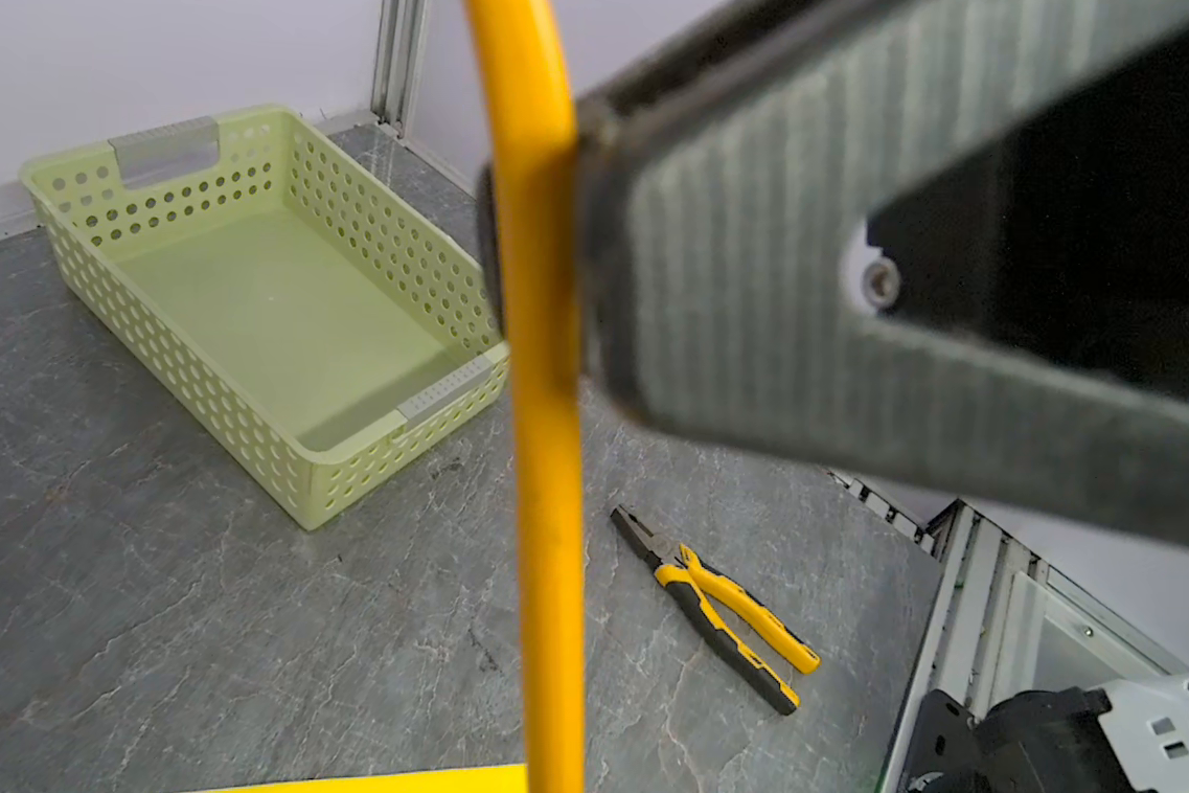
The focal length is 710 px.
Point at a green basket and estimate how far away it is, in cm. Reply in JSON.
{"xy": [289, 296], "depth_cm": 56.4}
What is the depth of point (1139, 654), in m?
0.620
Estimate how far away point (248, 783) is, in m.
0.361
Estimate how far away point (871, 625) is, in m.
0.550
